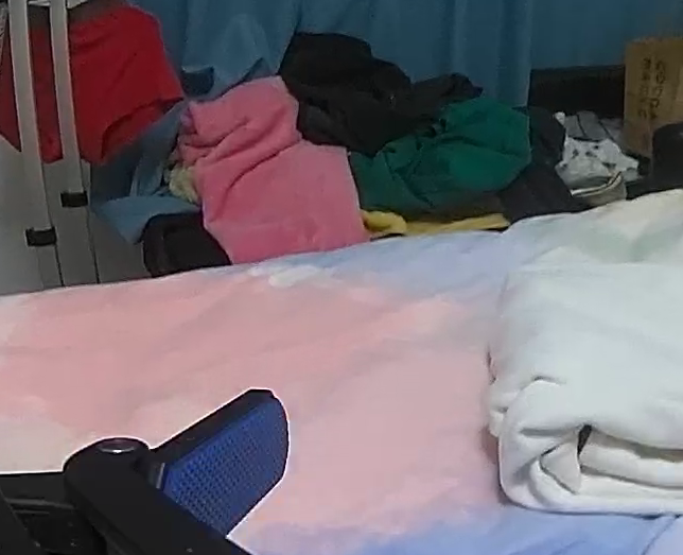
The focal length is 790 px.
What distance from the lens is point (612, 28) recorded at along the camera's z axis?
6.570 ft

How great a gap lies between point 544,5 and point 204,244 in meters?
1.110

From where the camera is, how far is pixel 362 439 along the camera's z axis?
57.0 cm

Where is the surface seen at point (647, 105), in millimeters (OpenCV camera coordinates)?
(711, -405, 1747)

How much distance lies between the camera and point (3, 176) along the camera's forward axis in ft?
5.958

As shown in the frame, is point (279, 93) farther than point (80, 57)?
Yes

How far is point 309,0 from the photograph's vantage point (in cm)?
181.6

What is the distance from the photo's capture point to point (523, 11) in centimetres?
189.3

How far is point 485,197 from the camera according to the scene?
4.703ft

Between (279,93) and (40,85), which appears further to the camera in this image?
(279,93)

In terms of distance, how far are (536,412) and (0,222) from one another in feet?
5.426

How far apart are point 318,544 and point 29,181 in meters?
1.014

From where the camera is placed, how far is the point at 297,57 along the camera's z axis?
177.2cm

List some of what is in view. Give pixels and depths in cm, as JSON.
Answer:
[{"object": "tripod", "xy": [21, 74], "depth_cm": 121.6}, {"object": "pastel bedspread", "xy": [114, 383], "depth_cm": 63.4}]

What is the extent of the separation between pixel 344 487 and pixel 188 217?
1101 mm

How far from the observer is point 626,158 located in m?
1.715

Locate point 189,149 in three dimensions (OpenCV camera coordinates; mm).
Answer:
(-318, -253, 1607)

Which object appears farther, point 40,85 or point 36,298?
point 40,85
